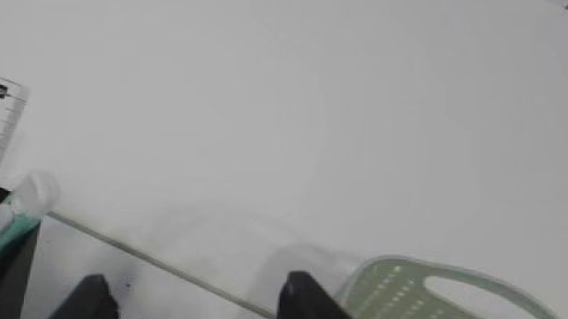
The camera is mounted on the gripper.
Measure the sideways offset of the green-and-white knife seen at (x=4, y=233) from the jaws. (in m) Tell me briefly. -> Maybe 0.068 metres left.
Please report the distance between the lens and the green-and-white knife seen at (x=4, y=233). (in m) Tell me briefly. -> That's 0.217 metres.
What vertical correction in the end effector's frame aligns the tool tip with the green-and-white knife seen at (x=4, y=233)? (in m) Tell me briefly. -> It's 0.039 metres down in the gripper's frame.
